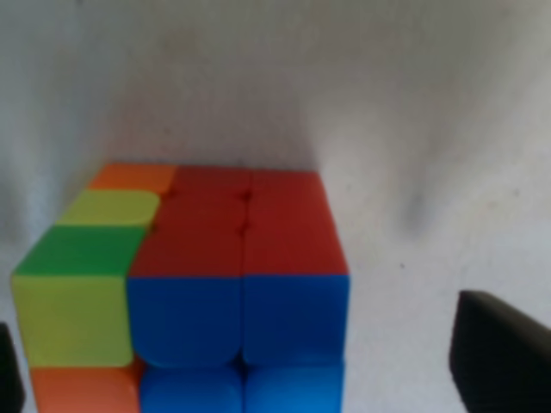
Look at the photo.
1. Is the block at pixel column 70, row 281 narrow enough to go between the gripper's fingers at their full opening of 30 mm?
Yes.
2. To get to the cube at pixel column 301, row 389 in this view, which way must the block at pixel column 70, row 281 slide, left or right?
Right.
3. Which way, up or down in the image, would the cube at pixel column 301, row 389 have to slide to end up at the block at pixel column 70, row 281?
Up.
